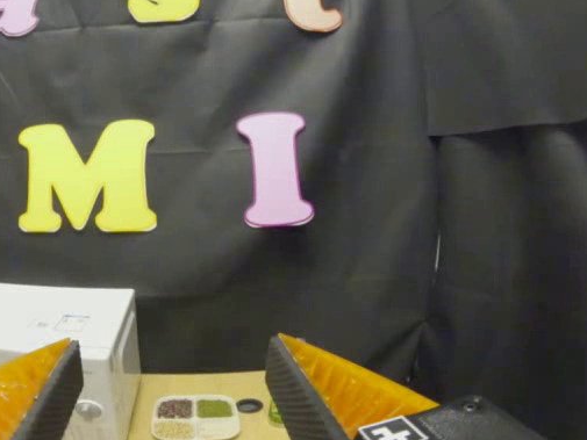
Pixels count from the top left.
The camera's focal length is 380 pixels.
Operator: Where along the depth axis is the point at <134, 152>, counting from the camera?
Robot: 80.8cm
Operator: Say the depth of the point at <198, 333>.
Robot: 88.7cm
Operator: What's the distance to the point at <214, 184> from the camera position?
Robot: 86.1cm
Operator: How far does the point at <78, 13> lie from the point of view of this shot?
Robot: 70.3cm
